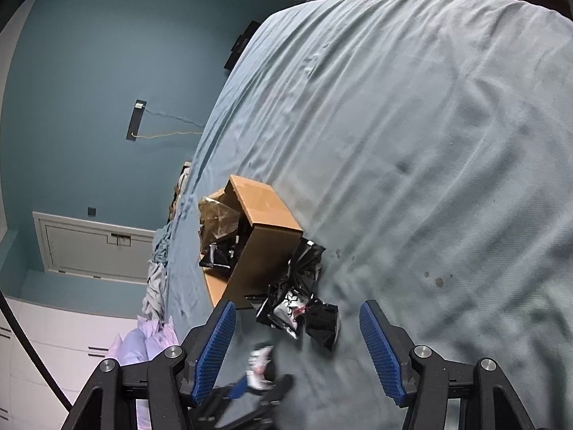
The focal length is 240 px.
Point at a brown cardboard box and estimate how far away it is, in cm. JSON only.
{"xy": [277, 233], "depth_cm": 31.2}
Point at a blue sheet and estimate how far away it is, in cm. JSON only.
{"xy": [433, 136], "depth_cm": 18.6}
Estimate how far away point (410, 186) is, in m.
0.207
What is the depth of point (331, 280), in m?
0.286
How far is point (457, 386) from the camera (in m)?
0.059
